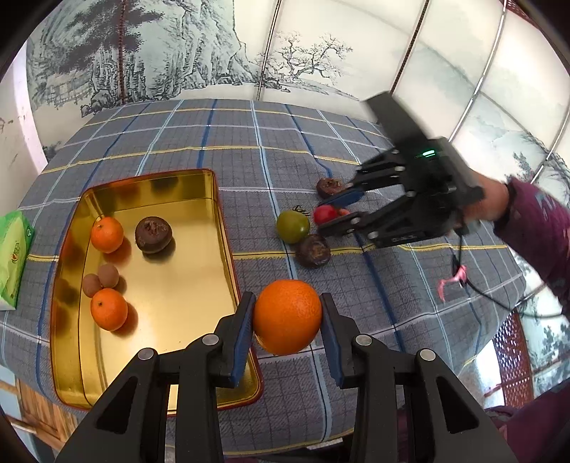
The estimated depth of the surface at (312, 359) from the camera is 0.181 m.
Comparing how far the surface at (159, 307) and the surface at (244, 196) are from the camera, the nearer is the surface at (159, 307).
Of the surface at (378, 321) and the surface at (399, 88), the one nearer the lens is the surface at (378, 321).
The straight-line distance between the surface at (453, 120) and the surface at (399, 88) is 0.404 m.
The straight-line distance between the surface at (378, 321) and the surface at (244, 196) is 0.231 m.
